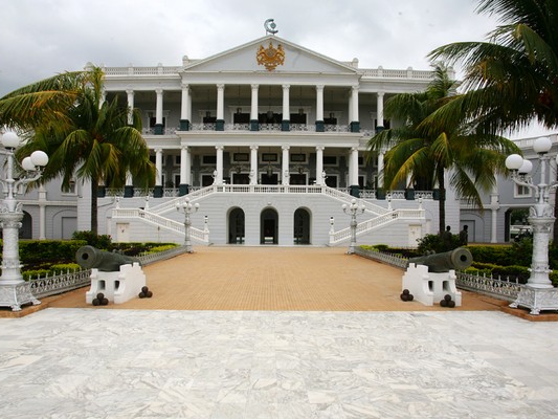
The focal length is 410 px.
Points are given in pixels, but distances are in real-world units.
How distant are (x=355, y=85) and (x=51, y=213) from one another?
31.6 meters

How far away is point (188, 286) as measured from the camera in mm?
11833

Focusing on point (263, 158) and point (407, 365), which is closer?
point (407, 365)

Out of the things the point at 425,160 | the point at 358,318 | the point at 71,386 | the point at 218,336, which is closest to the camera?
the point at 71,386

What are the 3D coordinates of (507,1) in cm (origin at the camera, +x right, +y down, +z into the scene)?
(627, -571, 1143)

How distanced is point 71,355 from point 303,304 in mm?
5144

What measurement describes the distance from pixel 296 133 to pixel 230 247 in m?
12.9

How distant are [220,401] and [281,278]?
30.1 feet

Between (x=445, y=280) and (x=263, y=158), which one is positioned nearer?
(x=445, y=280)

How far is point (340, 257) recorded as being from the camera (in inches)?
836

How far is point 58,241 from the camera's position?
17.1m

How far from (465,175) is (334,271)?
717 cm

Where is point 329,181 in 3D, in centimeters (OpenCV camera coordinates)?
(481, -266, 3959)

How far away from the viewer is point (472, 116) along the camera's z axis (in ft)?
40.3

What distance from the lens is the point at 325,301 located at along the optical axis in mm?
9981

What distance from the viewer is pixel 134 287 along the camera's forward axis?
33.5ft

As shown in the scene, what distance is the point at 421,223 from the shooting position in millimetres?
28496

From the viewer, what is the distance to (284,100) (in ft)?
117

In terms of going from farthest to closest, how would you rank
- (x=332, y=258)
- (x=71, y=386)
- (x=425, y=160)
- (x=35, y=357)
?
(x=332, y=258) → (x=425, y=160) → (x=35, y=357) → (x=71, y=386)

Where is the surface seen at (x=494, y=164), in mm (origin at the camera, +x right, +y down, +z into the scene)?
(8600, -1776, 16584)

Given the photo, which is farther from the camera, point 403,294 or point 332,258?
point 332,258

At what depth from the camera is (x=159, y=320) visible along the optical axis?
315 inches

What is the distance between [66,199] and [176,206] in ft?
62.5
